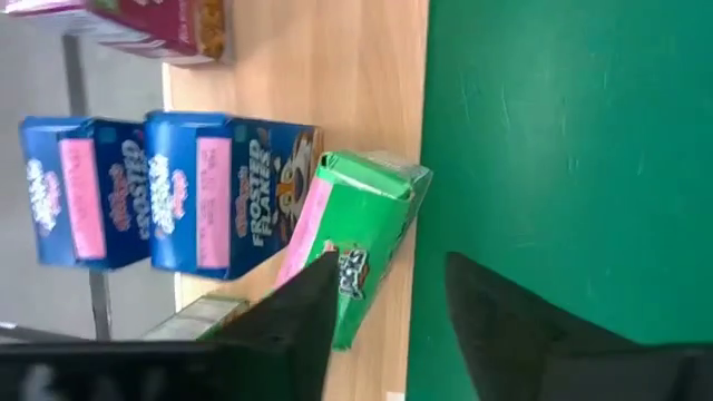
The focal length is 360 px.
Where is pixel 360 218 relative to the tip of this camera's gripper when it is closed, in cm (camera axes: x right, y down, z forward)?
(-1.0, -1.4, 2.1)

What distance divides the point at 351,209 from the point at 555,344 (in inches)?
3.30

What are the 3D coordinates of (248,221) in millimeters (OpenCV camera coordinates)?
(-51, 8, 166)

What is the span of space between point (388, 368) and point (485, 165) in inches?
6.79

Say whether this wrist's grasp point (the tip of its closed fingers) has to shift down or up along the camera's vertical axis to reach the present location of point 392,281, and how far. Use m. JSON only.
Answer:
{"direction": "down", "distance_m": 0.038}

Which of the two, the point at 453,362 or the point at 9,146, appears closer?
the point at 453,362

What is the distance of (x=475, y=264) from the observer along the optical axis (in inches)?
3.77

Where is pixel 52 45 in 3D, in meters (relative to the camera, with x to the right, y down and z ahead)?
(-1.125, -0.582, 1.310)

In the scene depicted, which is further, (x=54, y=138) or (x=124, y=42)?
(x=124, y=42)

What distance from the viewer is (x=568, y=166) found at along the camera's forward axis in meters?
0.266

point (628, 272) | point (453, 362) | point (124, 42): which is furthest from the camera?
point (453, 362)

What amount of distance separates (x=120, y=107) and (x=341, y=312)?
1.491 meters

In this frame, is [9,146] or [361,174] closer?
[361,174]

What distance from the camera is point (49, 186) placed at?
0.161 metres

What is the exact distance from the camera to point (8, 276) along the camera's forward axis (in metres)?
1.550

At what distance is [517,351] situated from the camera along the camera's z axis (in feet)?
0.214

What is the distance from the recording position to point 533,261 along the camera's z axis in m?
0.282

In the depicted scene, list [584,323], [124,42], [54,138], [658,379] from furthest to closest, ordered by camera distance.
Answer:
[124,42] → [54,138] → [584,323] → [658,379]

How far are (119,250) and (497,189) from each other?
0.819 feet

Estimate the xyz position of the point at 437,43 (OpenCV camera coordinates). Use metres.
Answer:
(0.059, -0.121, 0.272)

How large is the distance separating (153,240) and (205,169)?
42mm

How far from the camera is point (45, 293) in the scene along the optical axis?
1523 millimetres

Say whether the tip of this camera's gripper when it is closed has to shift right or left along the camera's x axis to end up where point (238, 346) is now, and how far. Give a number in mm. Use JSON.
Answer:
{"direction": "left", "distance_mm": 23}

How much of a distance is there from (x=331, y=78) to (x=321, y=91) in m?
0.012

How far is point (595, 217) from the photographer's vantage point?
0.879 feet

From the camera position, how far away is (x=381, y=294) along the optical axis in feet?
0.880

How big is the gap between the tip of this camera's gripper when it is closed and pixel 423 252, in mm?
196
